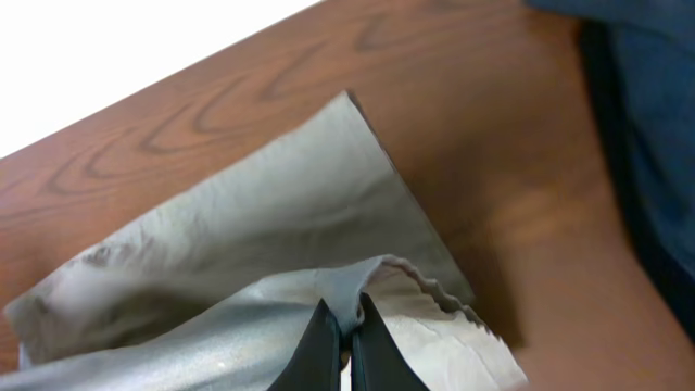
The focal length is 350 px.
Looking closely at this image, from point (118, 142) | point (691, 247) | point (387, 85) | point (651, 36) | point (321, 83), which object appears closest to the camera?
point (691, 247)

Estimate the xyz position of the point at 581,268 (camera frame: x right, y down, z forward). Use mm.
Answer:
(183, 58, 269)

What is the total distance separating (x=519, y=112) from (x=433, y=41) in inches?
4.66

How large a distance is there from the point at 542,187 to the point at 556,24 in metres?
0.159

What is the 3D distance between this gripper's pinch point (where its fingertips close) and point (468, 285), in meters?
0.230

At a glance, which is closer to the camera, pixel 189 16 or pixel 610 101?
pixel 610 101

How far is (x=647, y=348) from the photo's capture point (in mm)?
243

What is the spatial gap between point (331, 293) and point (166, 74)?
0.520 metres

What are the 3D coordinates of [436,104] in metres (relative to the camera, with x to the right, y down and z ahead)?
(0.091, -0.088, 0.348)

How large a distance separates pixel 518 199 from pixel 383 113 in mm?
154

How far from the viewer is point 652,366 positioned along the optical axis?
0.788 ft

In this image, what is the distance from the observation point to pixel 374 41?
1.295 feet

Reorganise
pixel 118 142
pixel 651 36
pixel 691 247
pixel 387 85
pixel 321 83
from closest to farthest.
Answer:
pixel 691 247, pixel 651 36, pixel 387 85, pixel 321 83, pixel 118 142

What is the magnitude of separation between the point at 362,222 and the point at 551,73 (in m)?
0.219

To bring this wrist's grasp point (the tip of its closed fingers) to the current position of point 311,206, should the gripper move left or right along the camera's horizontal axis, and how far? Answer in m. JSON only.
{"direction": "left", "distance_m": 0.034}

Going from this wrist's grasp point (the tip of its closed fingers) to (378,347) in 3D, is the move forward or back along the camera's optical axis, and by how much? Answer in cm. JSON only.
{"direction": "back", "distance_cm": 3.0}

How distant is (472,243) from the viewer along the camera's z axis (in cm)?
30.2

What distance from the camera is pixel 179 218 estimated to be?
43.0 centimetres

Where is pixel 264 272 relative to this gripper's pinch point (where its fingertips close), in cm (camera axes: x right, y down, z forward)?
(-8.3, 4.7, 27.4)

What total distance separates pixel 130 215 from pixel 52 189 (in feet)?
0.624

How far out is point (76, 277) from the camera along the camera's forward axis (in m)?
0.470

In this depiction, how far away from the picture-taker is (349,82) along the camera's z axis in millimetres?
392

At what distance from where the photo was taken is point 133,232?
452 mm

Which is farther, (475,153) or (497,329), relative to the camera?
(475,153)

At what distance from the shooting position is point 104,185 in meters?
0.498

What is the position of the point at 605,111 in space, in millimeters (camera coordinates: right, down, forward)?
(219, -69, 292)

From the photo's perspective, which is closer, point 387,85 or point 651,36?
point 651,36
